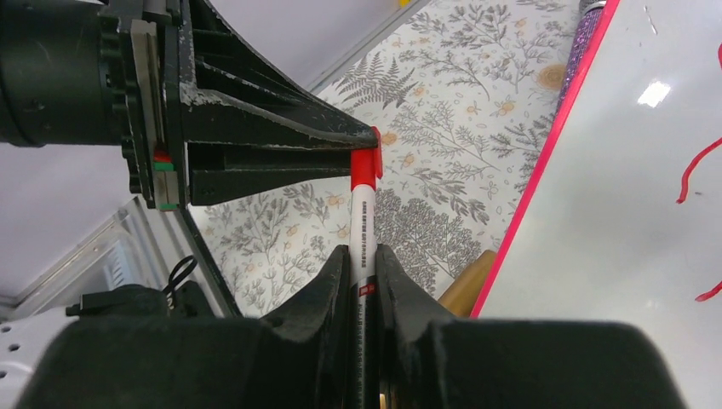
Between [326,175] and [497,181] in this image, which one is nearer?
[326,175]

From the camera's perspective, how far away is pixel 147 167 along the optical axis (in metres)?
0.140

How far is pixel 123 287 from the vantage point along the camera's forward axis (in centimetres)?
32.2

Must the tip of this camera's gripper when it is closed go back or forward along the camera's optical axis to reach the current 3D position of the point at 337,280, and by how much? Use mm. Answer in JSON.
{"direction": "back", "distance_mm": 46}

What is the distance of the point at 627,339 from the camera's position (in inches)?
1.27

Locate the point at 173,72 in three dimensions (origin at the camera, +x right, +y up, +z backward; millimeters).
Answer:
(-66, 47, -125)

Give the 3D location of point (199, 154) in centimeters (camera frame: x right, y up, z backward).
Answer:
(-6.7, 2.2, -15.0)

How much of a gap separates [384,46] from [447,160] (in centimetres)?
23.4

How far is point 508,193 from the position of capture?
38.8cm

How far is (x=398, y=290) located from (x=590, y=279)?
0.608 feet

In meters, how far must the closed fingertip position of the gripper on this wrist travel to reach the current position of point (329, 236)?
0.289

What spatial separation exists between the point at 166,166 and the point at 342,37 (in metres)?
0.557

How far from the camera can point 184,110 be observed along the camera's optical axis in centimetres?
12.5

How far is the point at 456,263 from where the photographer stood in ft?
1.222

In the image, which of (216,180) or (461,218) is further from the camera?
(461,218)

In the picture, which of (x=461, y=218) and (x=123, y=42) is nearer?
(x=123, y=42)

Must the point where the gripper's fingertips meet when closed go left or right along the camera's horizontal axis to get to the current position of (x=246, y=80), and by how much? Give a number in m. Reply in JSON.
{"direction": "left", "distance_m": 0.048}

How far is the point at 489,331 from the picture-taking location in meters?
0.033

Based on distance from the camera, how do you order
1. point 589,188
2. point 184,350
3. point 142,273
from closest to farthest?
1. point 184,350
2. point 589,188
3. point 142,273

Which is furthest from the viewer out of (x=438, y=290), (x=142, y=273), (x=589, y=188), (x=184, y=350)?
(x=142, y=273)

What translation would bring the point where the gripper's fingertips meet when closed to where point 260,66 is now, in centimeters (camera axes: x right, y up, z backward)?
(-4.8, 8.4, -2.2)

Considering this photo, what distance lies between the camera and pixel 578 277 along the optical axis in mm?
230

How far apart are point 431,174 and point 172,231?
0.368 meters

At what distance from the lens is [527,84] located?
1.444ft

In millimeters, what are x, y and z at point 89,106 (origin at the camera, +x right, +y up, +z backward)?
(-103, 38, -136)

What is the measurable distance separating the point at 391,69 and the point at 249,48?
0.388 meters

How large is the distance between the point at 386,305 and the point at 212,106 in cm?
9.1
